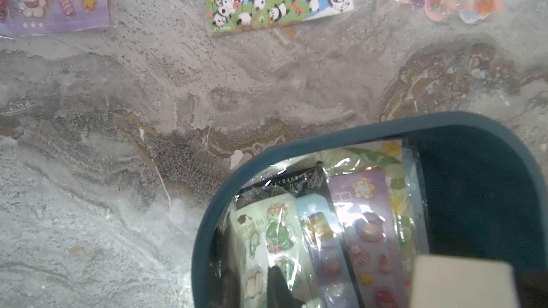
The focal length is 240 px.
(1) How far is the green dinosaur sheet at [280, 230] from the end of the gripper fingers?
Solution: 4.6 cm
